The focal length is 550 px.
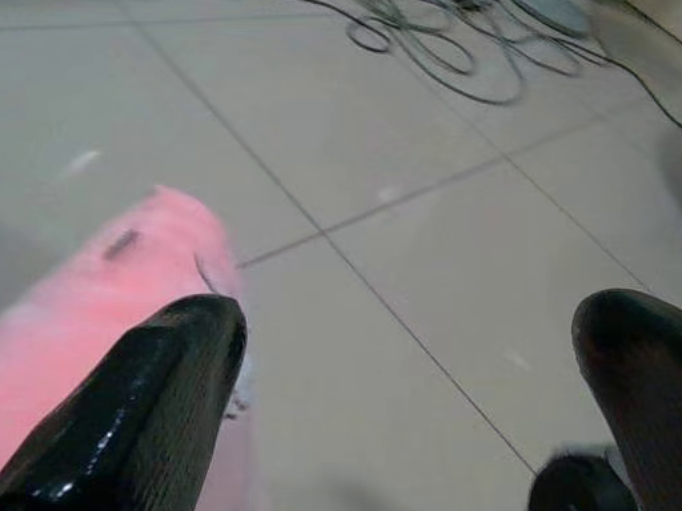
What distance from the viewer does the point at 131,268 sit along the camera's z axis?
273 mm

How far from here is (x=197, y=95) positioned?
953 millimetres

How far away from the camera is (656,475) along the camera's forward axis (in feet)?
0.241

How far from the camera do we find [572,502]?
33.3 cm

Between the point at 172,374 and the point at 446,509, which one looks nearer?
the point at 172,374

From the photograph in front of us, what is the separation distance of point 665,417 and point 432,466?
62.9cm

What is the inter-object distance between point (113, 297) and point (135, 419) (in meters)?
0.214

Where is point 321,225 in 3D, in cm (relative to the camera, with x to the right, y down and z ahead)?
(-2.9, -4.5, 85.7)

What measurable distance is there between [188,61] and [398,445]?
2.490 feet

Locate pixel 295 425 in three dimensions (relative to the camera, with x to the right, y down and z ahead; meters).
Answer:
(-0.052, 0.197, 0.626)

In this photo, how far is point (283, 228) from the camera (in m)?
0.830

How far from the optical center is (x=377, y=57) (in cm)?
126.4

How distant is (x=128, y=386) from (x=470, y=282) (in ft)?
2.800

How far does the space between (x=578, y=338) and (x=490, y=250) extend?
2.883ft

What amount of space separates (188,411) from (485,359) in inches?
30.25

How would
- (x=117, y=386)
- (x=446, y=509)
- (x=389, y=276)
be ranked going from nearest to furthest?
(x=117, y=386) → (x=446, y=509) → (x=389, y=276)

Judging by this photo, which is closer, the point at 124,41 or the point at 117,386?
the point at 117,386

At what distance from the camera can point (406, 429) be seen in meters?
0.674

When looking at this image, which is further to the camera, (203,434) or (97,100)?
(97,100)

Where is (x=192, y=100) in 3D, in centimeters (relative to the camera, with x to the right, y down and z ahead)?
(-24.9, -26.1, 94.2)

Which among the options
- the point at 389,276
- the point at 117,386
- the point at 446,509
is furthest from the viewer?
the point at 389,276

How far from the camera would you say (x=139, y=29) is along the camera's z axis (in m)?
1.014

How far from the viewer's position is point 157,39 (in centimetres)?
101.5
